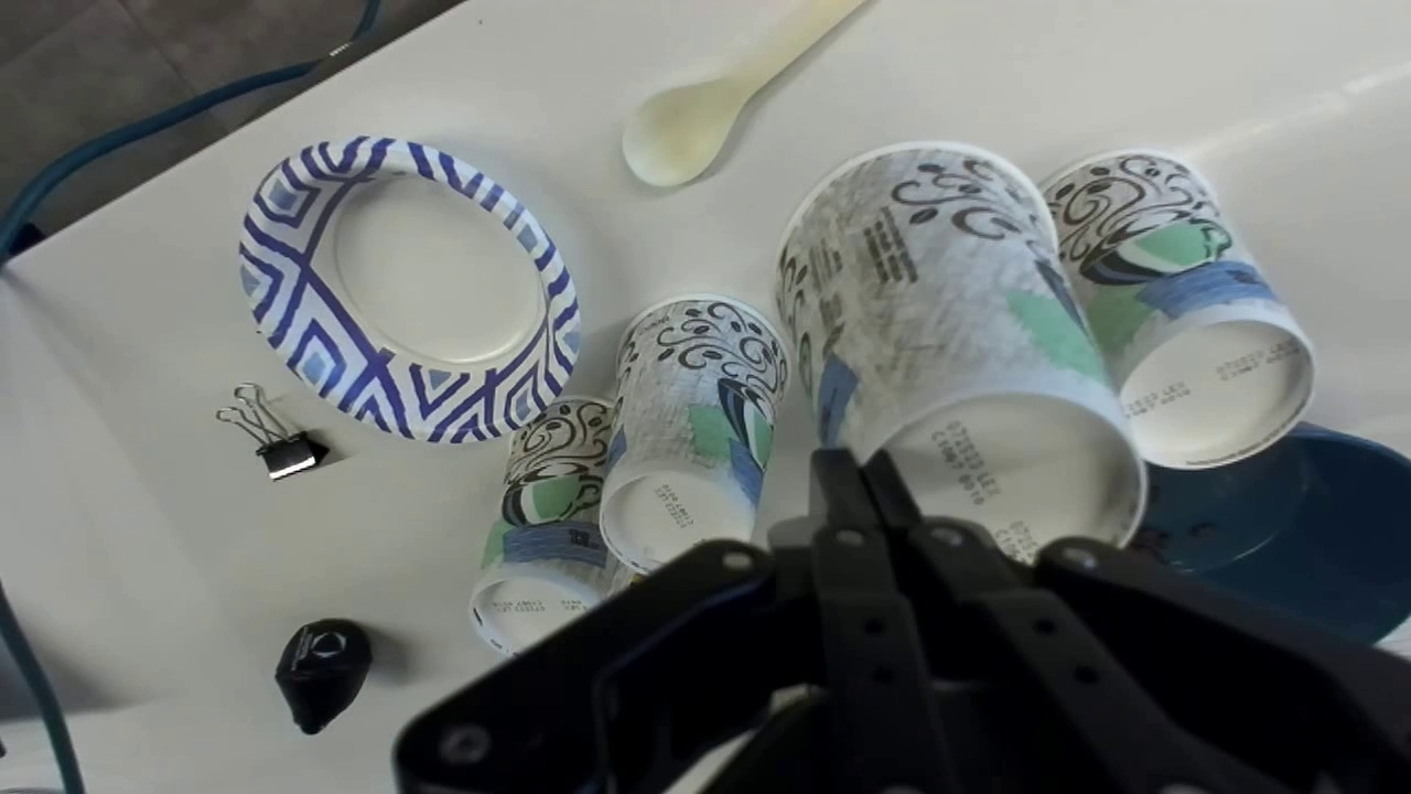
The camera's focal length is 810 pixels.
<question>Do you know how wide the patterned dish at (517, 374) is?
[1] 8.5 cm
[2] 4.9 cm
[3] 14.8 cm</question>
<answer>3</answer>
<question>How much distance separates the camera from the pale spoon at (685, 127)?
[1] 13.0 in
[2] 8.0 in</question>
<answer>1</answer>
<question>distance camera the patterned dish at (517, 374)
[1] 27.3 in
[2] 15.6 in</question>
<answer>2</answer>
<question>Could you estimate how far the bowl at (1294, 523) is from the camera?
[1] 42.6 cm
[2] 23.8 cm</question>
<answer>1</answer>
